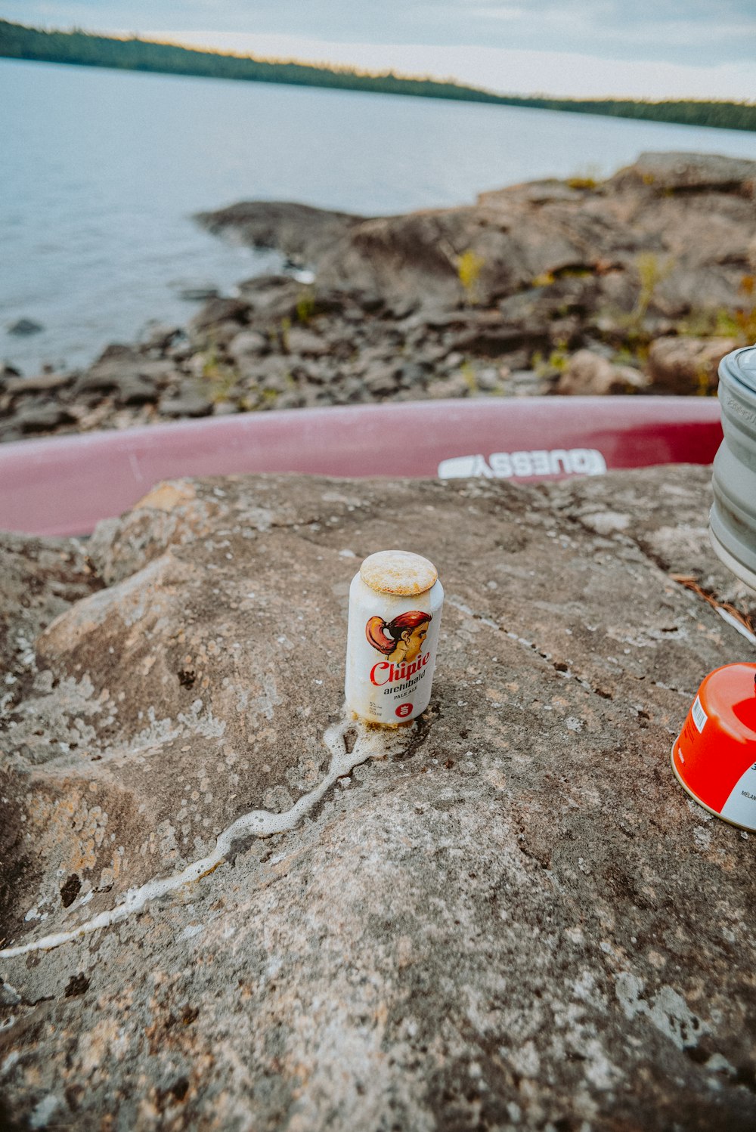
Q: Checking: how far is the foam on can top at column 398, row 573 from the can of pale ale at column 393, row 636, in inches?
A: 1.8 in
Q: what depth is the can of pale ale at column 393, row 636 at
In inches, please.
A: 21.7 in
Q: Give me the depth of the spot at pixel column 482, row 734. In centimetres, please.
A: 58.7 cm
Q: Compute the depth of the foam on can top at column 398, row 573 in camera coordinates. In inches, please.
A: 21.7 in
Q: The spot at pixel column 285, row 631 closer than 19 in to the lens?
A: no
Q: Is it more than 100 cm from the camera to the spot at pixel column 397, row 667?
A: no
